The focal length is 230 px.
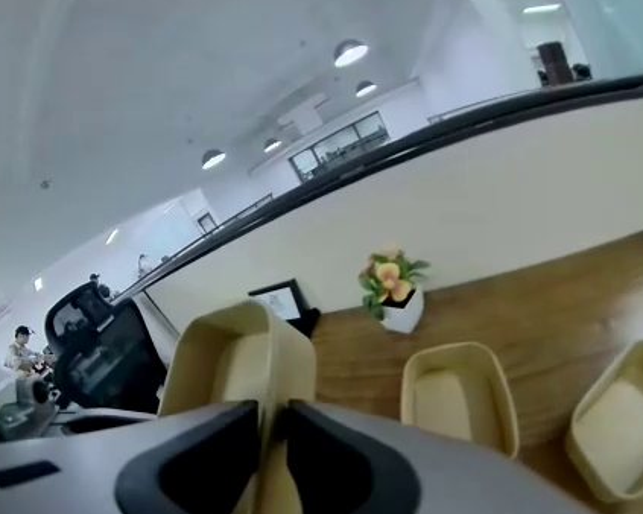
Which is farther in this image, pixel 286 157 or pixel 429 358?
pixel 286 157

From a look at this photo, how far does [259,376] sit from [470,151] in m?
0.428

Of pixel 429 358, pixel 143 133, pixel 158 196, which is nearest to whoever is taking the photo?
pixel 429 358

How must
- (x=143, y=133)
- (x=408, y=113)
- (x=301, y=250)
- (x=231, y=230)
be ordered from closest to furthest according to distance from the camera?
(x=301, y=250)
(x=231, y=230)
(x=143, y=133)
(x=408, y=113)

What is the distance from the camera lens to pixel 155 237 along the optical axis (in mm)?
4606

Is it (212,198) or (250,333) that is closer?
(250,333)

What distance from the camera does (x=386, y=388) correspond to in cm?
31.0

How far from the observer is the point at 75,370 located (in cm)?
40.4

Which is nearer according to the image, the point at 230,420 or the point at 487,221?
the point at 230,420

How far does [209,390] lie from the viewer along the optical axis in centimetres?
13.8

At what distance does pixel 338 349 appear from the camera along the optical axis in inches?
16.82

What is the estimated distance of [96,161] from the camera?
2501 millimetres

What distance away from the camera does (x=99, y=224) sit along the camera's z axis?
3009 millimetres

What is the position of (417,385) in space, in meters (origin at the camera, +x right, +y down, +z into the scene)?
(0.137, 0.170, 0.282)

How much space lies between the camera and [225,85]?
129.78 inches

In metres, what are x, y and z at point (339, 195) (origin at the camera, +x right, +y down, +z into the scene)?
(0.035, -0.114, 0.428)

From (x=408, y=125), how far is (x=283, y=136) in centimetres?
304.5

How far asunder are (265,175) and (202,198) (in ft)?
6.156

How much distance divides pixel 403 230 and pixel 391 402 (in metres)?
0.289

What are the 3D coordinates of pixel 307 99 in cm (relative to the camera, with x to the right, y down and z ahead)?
(-19.7, -368.8, 495.4)

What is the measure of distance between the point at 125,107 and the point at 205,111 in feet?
5.197

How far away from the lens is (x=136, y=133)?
2812 millimetres

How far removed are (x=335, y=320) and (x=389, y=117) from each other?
6126 mm
